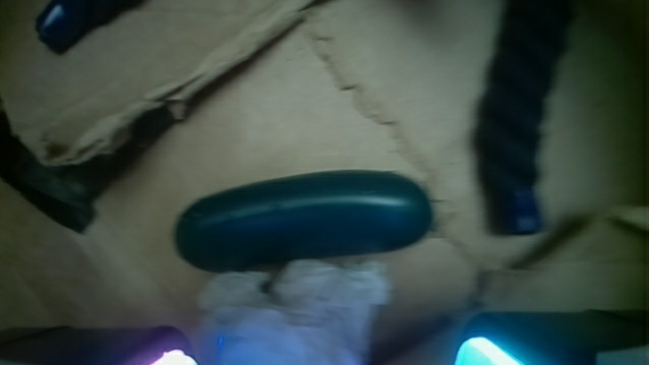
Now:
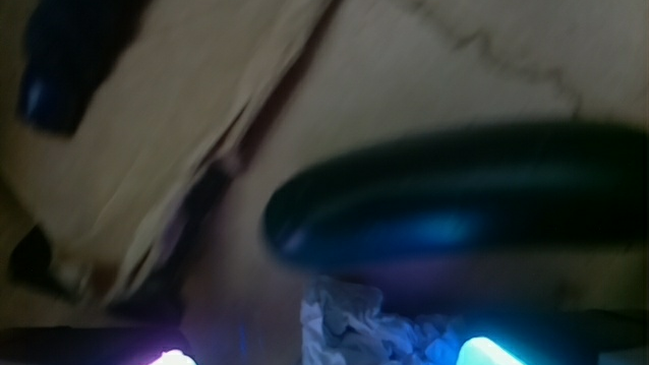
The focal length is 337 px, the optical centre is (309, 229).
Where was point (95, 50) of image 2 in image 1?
[107, 2]
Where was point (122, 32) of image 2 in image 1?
out of view
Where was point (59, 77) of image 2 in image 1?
[74, 10]
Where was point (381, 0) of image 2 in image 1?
[306, 46]
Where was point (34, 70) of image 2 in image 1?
out of view
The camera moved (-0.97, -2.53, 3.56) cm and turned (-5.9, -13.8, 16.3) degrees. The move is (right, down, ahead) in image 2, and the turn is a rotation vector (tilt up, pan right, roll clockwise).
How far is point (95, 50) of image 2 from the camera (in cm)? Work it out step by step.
Match in image 1: (107, 2)
Lens distortion: too large to triangulate
Depth by eye ~ 8.0 cm
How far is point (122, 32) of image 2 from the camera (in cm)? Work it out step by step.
Match in image 1: out of view, so can't triangulate
Depth by eye ~ 8.1 cm
